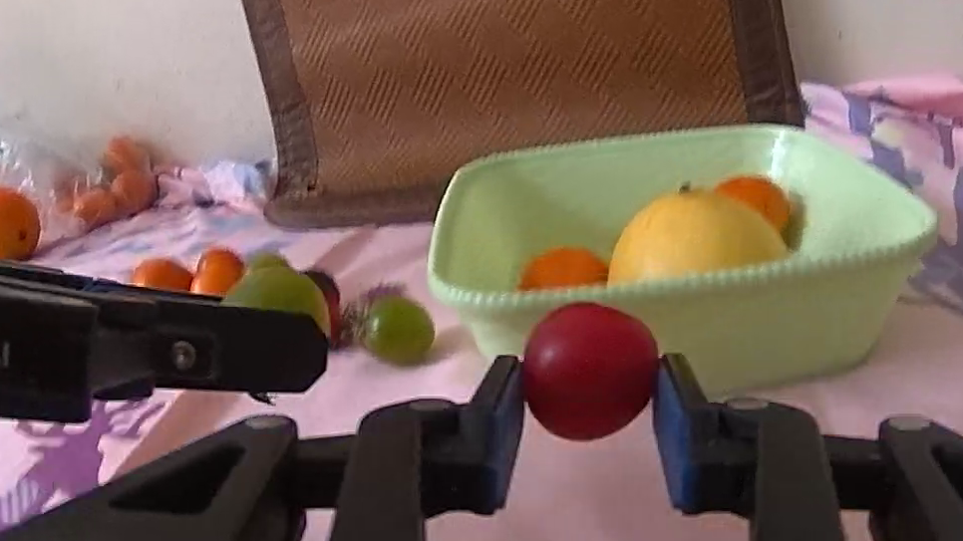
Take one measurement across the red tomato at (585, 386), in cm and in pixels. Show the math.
Physical span ≈ 2.8 cm
Opposite edges: (575, 441), (601, 304)
Span in pixels = √((601 − 575)² + (441 − 304)²) = 139 px
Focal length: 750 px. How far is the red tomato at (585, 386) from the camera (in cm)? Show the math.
Distance from the camera = focal length × physical span / span in pixels = 750 × 2.8 / 139 = 15.1 cm
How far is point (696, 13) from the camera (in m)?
0.483
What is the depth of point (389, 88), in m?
0.536
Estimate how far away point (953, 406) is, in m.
0.218
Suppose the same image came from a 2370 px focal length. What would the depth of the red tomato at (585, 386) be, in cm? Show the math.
Distance from the camera = focal length × physical span / span in pixels = 2370 × 2.8 / 139 = 47.7 cm
